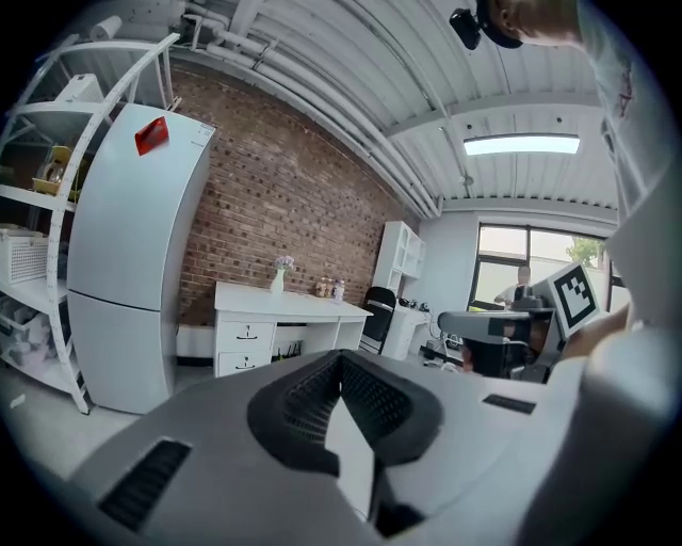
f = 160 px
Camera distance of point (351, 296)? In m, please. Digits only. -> 2.04
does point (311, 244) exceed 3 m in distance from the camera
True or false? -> False.
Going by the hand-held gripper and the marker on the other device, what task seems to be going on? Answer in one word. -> Demonstration
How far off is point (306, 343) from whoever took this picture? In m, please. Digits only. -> 1.48
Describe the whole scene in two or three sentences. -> A wide fisheye view shows a room with a brick wall, a white corrugated ceiling with pipes, and a window on the right. On the left are white shelves and a tall fridge, with a white desk holding a vase of flowers against the brick wall. A gripper with black fingers fills the foreground, and a person's arm and another device with a square black-and-white marker are on the right.
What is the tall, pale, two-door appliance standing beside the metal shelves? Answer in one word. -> Refrigerator
